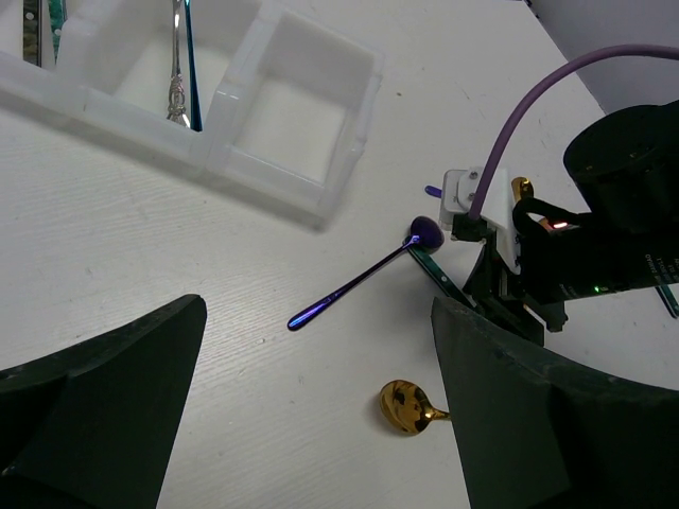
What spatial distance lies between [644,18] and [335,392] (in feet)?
2.519

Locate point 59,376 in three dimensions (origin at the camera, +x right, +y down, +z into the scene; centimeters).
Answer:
(-5.0, 2.2, 7.6)

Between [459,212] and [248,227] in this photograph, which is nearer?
[459,212]

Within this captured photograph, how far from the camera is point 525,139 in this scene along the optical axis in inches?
22.77

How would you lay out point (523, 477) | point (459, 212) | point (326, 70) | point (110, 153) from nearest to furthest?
point (523, 477) → point (459, 212) → point (110, 153) → point (326, 70)

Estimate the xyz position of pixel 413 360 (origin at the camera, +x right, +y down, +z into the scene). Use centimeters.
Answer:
(7.6, 9.5, 38.8)

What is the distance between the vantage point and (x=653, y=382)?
47.6 cm

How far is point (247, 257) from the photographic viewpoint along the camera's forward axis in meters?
0.374

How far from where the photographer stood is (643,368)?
0.480m

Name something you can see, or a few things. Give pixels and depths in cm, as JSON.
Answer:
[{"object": "iridescent blue spoon", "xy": [352, 283], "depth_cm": 39.6}, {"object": "gold spoon", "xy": [406, 408], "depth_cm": 34.0}]

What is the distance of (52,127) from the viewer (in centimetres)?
36.0

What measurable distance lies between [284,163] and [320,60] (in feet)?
0.385

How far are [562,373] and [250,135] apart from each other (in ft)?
1.302

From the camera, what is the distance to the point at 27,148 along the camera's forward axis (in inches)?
13.64

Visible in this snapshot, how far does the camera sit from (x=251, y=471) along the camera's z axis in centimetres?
30.8

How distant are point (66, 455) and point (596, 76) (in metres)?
0.914

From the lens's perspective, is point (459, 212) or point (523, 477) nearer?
point (523, 477)

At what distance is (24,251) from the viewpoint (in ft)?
1.035
